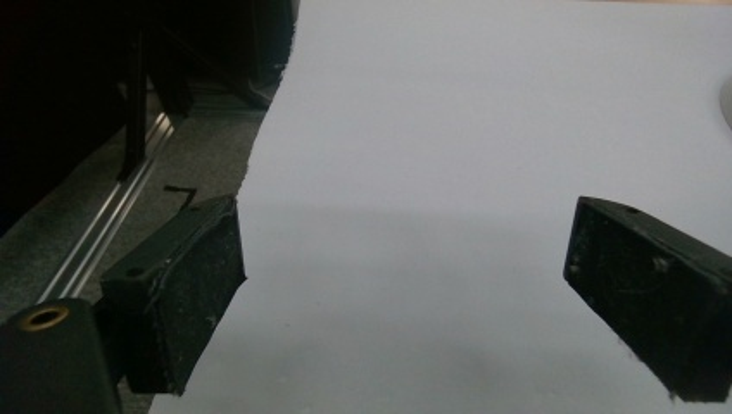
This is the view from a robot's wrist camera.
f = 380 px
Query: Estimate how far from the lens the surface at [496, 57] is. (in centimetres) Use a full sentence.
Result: Along the camera's viewing axis, the surface at [496, 57] is 27.0 centimeters out.
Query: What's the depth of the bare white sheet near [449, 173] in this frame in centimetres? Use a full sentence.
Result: As far as I can tell, the bare white sheet near [449, 173] is 18.8 centimeters from the camera.
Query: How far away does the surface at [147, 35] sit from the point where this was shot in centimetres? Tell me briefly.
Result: The surface at [147, 35] sits 116.7 centimeters from the camera.
